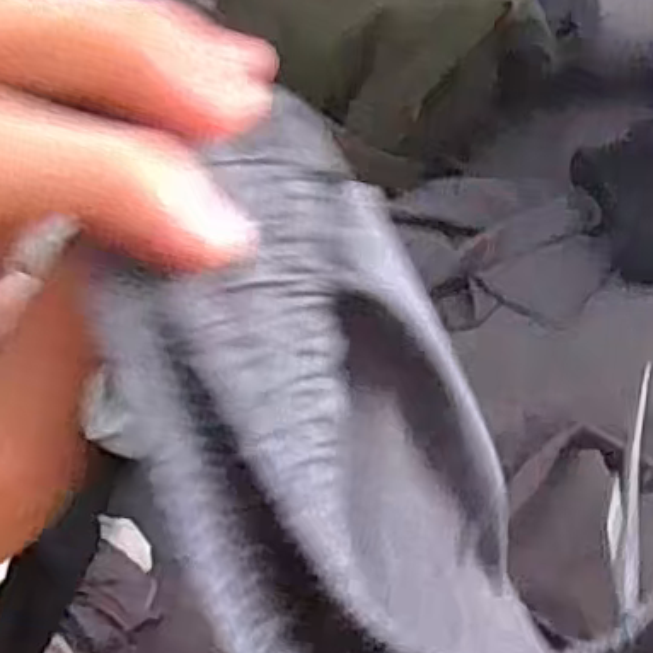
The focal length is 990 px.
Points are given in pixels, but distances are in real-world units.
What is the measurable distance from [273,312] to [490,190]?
96.9 cm

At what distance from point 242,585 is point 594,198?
101.1 centimetres

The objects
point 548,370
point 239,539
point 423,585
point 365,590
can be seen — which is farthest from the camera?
point 548,370

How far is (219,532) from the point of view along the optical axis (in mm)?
158

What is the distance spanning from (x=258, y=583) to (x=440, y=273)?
874 mm

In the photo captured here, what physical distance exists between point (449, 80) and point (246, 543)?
0.964 m

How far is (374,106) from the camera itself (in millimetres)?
1090

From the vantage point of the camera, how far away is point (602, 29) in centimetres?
116.2

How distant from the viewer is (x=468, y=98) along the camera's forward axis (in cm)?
108.3

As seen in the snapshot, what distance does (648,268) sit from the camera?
1.094 m

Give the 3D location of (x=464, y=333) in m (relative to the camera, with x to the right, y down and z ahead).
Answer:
(0.142, 0.007, 1.009)

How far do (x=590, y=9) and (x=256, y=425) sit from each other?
1.102 meters

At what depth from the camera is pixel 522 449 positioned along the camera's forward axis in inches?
33.11

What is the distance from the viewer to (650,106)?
3.928ft

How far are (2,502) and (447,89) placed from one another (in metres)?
0.937

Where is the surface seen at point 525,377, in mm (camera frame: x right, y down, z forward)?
(203, 52, 991)

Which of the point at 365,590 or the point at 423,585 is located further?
the point at 423,585

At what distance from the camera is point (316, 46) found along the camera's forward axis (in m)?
1.079

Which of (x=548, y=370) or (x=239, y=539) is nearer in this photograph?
(x=239, y=539)

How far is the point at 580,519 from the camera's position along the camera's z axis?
80.8 cm

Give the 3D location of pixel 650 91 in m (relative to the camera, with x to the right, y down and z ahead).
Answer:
(0.398, -0.290, 1.192)

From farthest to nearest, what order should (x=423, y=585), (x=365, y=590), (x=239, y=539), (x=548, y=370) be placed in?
1. (x=548, y=370)
2. (x=423, y=585)
3. (x=365, y=590)
4. (x=239, y=539)
